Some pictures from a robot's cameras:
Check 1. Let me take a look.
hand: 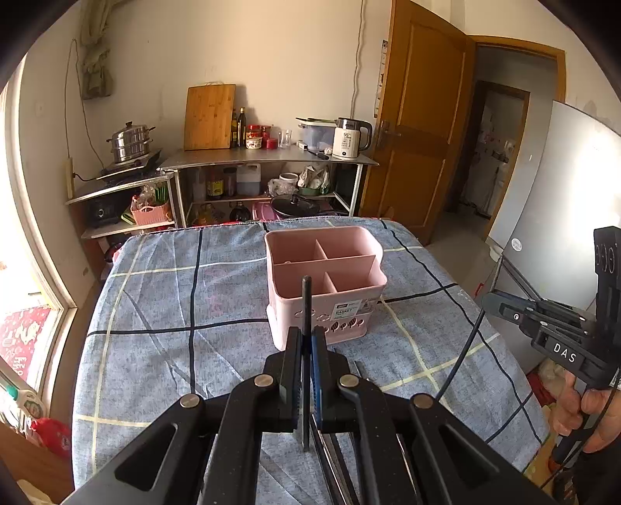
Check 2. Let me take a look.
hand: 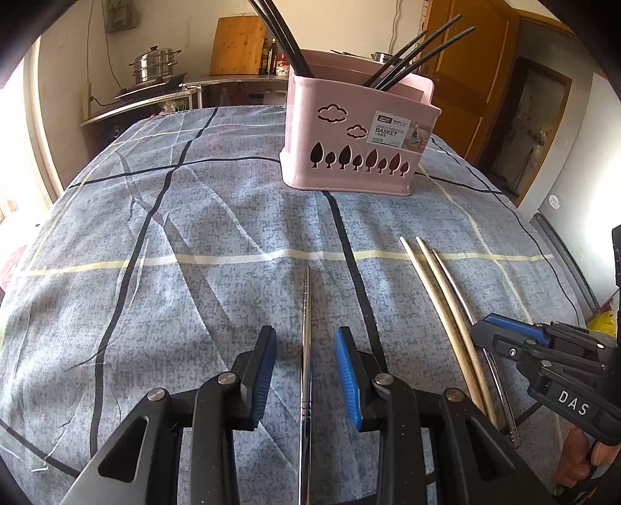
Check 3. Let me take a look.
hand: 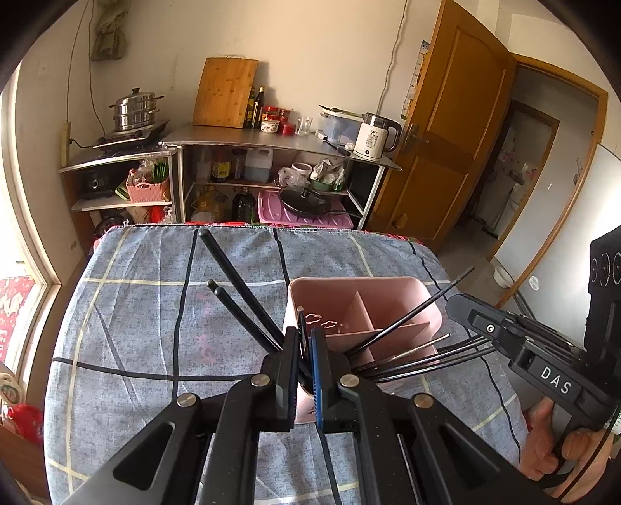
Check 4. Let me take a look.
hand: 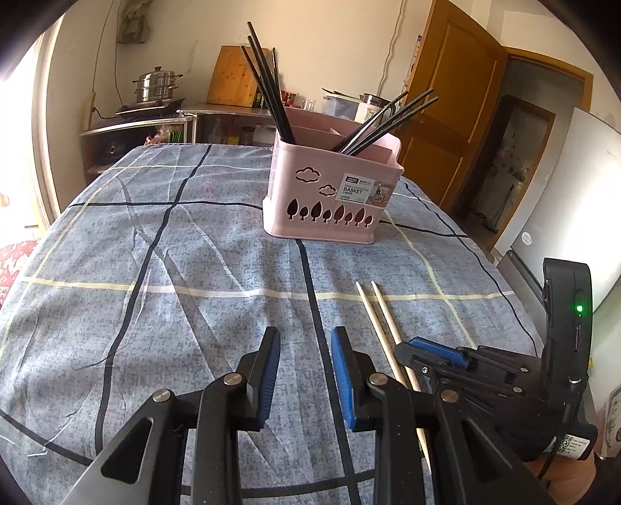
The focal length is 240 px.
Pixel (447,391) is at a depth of 64 millimeters.
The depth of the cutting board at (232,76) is 1055 millimeters.
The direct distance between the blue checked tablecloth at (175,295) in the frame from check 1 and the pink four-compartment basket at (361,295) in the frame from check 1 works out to 314 millimeters.
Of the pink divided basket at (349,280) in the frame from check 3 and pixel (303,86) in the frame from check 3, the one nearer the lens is the pink divided basket at (349,280) in the frame from check 3.
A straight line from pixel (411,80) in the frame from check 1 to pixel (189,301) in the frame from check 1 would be 1616 millimeters long.
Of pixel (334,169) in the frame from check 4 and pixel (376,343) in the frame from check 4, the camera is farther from pixel (334,169) in the frame from check 4.
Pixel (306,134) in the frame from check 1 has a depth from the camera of 1306 millimeters.
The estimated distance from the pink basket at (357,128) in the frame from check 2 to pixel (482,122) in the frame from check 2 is 1798 millimeters.
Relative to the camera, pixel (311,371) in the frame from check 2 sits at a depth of 116 millimeters.
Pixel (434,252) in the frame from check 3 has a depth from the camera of 1851 millimeters.
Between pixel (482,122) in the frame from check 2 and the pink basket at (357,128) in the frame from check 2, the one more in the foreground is the pink basket at (357,128) in the frame from check 2.
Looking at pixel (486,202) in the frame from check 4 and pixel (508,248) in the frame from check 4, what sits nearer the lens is pixel (508,248) in the frame from check 4.
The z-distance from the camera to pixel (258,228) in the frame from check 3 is 479 millimeters.
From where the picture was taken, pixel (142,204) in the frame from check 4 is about 259 millimeters away.
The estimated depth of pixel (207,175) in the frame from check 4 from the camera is 355 millimeters.
